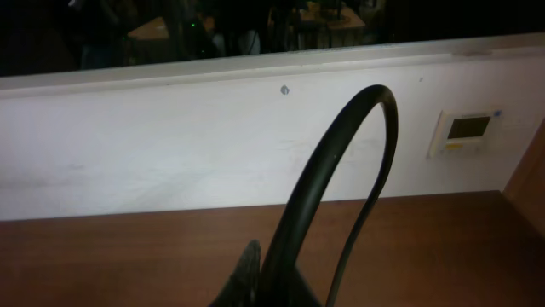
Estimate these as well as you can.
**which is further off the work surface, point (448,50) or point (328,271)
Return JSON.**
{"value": "point (448,50)"}

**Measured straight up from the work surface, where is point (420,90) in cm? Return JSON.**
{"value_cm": 31.3}

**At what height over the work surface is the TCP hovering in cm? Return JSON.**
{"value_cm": 48.6}

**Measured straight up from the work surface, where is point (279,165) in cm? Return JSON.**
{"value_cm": 13.9}

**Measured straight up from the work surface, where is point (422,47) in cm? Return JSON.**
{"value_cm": 39.0}

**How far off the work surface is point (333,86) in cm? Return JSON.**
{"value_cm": 33.7}

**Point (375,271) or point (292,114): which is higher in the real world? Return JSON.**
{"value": "point (292,114)"}

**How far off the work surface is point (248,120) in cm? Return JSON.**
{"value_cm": 27.1}

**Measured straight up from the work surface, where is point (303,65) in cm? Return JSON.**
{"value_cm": 38.3}

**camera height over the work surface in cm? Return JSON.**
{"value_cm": 57.0}

